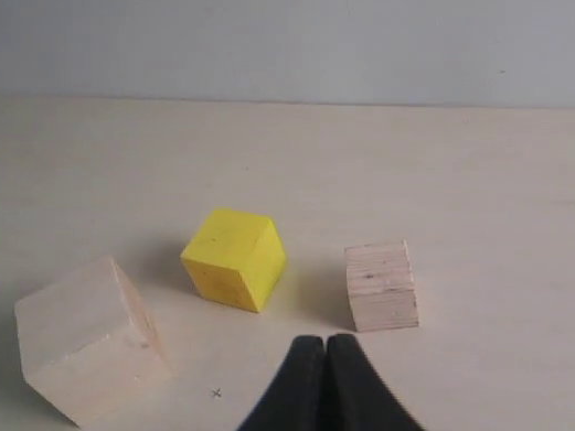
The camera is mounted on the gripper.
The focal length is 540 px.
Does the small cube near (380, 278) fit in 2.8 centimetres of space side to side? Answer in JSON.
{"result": false}
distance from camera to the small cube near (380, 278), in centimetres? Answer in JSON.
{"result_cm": 41.1}
